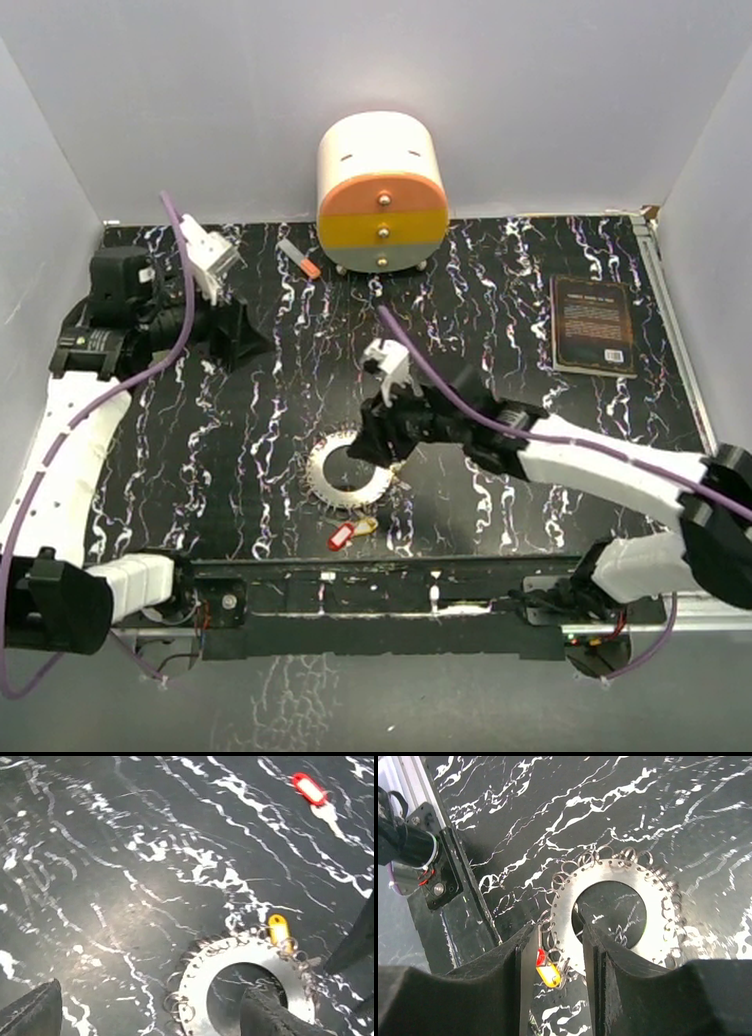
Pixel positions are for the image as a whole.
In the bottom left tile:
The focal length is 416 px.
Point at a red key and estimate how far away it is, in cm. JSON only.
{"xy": [310, 787], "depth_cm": 49.3}
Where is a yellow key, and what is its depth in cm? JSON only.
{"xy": [276, 927], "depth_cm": 44.3}
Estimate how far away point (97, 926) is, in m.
0.41
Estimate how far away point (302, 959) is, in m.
0.44
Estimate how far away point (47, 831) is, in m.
0.42
